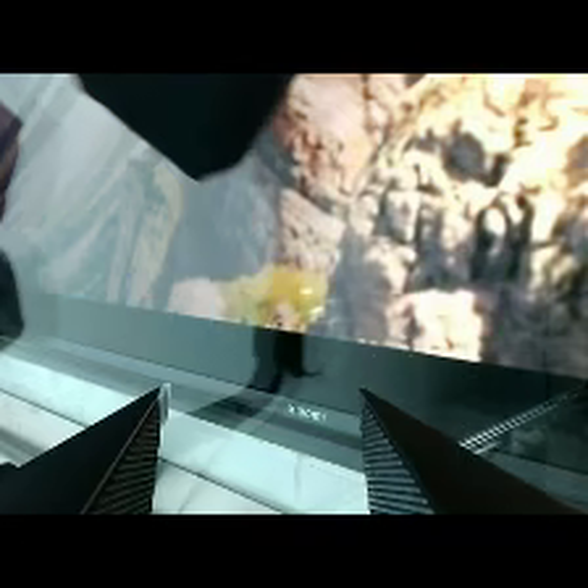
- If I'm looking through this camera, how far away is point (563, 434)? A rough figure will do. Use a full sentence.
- Point (563, 434) appears at a camera distance of 29 cm.
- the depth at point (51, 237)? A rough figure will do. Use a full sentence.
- From the lens, point (51, 237) is about 62 cm away.
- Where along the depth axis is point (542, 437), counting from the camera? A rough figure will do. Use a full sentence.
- Looking through the camera, point (542, 437) is about 29 cm away.
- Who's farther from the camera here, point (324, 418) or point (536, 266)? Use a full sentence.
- In this photo, of point (324, 418) and point (536, 266), the more distant one is point (324, 418).
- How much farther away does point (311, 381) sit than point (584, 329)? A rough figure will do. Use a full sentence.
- Along the optical axis, point (311, 381) lies beyond point (584, 329) by 12 cm.
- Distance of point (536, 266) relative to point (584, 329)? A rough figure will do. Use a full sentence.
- A string stretched from point (584, 329) to point (536, 266) would measure 4 cm.
